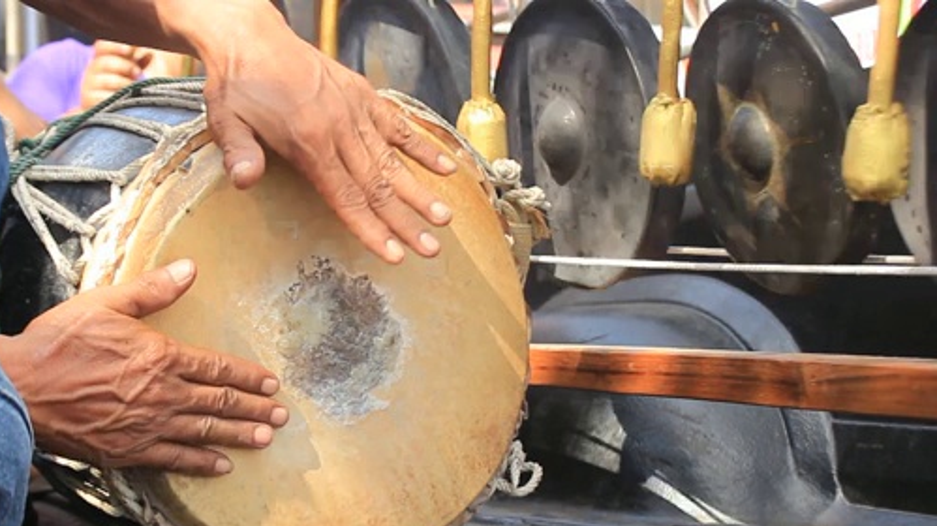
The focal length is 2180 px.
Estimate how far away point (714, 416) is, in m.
1.745
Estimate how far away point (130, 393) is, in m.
1.258
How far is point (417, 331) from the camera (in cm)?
136.6
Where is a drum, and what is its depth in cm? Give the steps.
Pixel: (299, 318)
Endpoints: (55, 149), (487, 495)
Apparent size = √((487 − 55)² + (495 − 149)²) = 553 px
True size ≈ 34.0 cm
Distance = focal length × true size ÷ apparent size = 2180 × 34.0 ÷ 553 = 134.0 cm
